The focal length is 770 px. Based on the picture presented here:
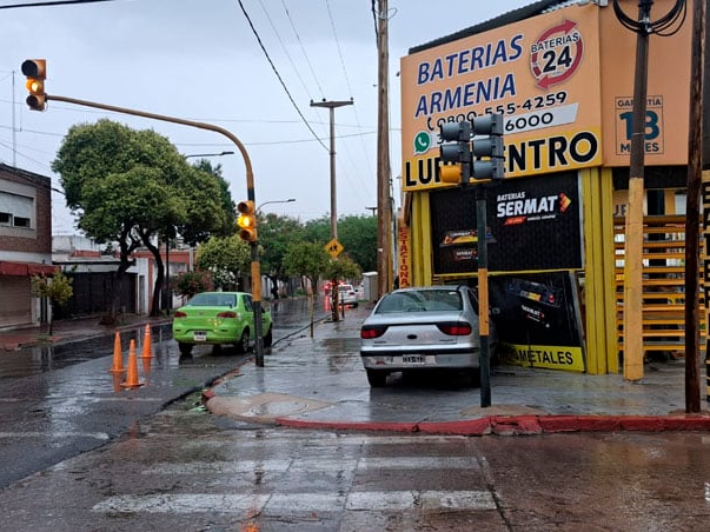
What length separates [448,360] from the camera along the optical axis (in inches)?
439

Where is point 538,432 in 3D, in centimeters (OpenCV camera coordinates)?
(205, 187, 879)

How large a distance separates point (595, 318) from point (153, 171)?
23650 millimetres

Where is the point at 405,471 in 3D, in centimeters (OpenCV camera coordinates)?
(46, 187, 708)

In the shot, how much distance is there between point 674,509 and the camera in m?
5.88

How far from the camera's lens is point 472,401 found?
1045 cm

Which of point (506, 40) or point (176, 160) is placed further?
point (176, 160)

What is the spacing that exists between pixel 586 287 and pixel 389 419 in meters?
5.03

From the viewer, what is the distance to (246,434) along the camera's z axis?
9.02 meters

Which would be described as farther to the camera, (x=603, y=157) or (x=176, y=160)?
(x=176, y=160)

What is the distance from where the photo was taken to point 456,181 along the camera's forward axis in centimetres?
979

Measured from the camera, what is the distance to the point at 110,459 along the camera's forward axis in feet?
25.3

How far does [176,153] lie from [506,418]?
28.0 m

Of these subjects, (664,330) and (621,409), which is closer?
(621,409)

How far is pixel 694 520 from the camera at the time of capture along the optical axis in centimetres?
559

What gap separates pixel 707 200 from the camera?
9.87 meters

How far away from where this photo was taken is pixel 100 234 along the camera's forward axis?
31395 millimetres

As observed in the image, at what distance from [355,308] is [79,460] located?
37676mm

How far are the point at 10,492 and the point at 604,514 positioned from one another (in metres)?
4.80

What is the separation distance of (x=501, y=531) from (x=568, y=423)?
3868 mm

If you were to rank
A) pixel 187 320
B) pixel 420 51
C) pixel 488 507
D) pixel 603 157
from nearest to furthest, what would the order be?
pixel 488 507 → pixel 603 157 → pixel 420 51 → pixel 187 320

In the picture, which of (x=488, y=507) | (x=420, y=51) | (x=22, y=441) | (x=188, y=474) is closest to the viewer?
(x=488, y=507)

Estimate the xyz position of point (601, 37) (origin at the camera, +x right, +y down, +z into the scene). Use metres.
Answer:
(3.96, -3.70, 12.73)
